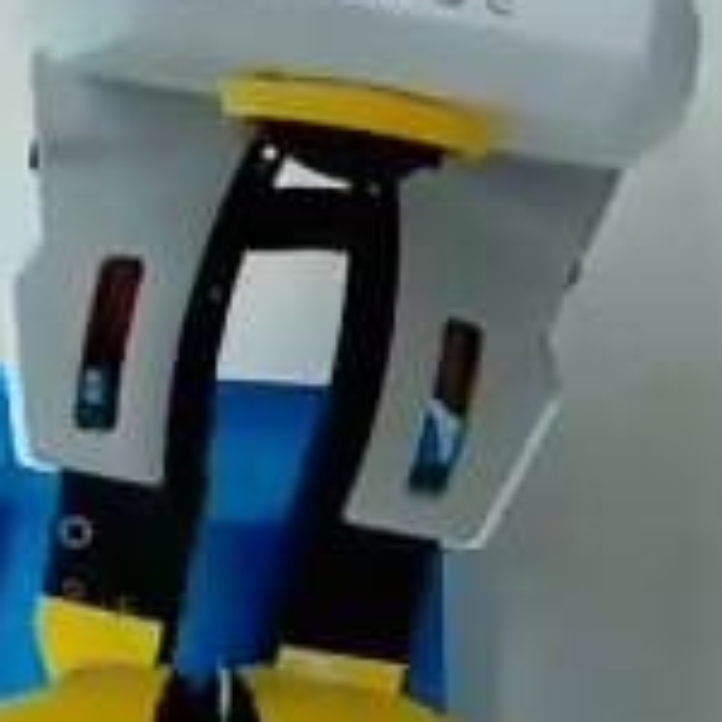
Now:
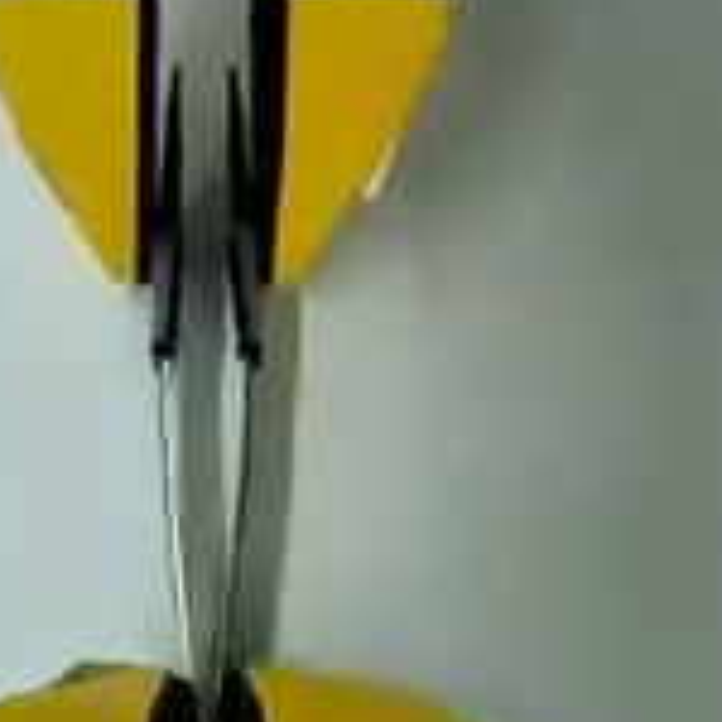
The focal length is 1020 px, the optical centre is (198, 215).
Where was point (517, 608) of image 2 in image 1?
out of view
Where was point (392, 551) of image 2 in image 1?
out of view
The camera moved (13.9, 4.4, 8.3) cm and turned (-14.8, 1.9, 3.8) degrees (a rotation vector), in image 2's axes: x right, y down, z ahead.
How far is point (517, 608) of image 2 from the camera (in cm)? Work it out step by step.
Same point in image 1: out of view, so can't triangulate
Depth by eye ≈ 12.7 cm
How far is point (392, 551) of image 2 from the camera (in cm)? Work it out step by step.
Same point in image 1: out of view, so can't triangulate
Depth by eye ≈ 13.2 cm
